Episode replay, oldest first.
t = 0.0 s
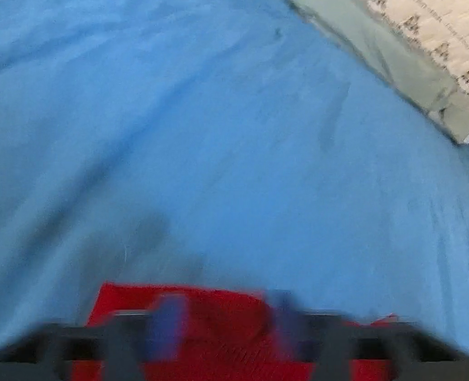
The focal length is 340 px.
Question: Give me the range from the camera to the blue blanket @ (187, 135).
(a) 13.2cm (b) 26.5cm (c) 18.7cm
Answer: (b)

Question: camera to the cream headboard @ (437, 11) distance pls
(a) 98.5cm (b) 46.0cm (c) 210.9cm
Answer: (a)

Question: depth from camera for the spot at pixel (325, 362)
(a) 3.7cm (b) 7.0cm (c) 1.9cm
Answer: (b)

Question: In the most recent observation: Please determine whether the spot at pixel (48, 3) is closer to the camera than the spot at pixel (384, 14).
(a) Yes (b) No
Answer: (a)

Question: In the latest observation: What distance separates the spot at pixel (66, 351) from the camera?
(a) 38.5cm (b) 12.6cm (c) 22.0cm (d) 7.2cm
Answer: (d)

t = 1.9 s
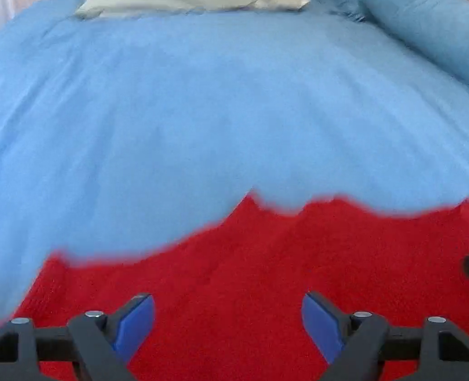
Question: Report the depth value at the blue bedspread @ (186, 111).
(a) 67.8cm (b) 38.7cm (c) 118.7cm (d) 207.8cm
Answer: (b)

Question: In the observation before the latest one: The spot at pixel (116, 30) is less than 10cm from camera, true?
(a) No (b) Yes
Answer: (a)

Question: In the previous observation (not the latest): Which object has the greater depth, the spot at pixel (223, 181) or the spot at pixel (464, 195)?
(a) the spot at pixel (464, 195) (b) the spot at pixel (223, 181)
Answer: (a)

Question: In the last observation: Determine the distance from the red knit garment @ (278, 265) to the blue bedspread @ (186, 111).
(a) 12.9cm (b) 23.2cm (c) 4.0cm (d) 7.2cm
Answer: (b)

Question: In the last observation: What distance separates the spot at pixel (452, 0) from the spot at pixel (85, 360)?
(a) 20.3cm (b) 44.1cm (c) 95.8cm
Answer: (c)

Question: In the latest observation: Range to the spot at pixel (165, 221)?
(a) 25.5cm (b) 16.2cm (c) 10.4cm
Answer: (a)

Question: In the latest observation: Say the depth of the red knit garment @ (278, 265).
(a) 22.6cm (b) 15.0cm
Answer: (a)

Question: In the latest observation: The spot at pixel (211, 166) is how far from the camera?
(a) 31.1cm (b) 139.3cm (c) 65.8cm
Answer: (a)

